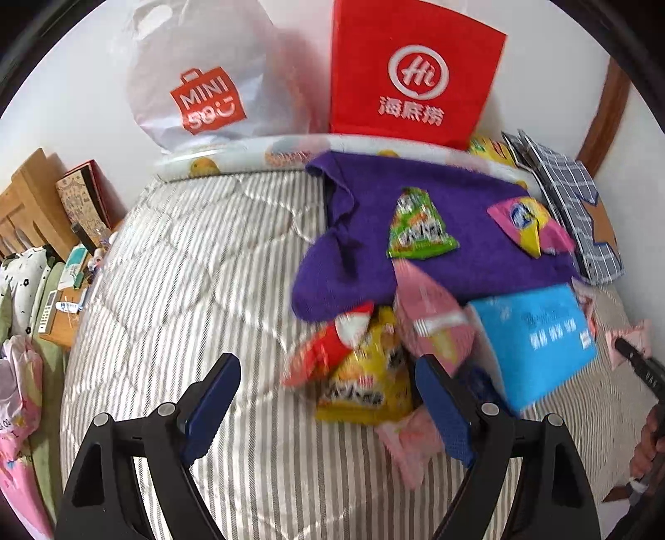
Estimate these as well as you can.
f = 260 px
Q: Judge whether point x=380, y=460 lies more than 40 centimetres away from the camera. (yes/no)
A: no
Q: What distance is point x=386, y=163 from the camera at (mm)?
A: I'd say 295 millimetres.
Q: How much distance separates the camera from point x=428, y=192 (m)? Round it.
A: Approximately 0.31 metres.
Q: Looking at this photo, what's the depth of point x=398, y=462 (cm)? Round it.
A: I'd estimate 13 centimetres.
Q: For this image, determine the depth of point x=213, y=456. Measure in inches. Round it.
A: The camera is 6 inches from point x=213, y=456.
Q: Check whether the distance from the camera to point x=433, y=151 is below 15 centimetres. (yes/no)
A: no
